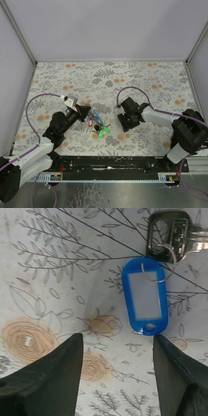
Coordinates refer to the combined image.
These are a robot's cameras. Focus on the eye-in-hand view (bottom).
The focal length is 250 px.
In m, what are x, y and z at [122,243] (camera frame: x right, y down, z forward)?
(0.009, -0.033, 0.121)

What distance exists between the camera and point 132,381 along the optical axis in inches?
6.81

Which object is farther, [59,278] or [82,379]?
[82,379]

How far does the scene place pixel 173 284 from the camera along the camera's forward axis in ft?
0.418

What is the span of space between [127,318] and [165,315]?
0.073 ft

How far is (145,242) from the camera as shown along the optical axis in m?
0.118

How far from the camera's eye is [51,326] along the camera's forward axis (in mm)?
158

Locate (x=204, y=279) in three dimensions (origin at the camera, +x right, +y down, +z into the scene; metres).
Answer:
(0.051, -0.016, 0.123)

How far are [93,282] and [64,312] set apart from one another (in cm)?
2.8

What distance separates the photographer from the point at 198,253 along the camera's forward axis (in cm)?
11.6

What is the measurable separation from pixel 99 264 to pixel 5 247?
0.051 meters

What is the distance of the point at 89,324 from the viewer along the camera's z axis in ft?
0.498

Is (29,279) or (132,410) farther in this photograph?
(132,410)

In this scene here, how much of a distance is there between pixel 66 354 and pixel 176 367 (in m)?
0.047

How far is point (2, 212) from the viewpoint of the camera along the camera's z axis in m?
0.123

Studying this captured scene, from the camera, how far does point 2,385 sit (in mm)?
73

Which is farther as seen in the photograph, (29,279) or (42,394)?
(29,279)

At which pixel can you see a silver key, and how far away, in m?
[196, 237], 0.112 m
